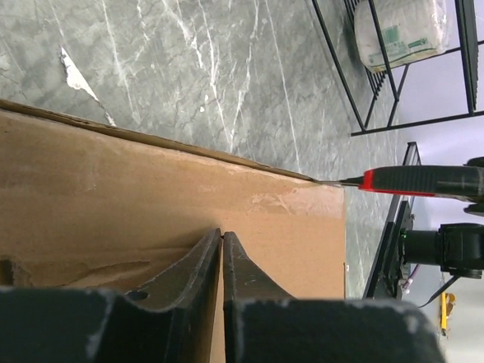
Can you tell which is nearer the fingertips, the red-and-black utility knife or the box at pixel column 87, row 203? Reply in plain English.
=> The answer is the box.
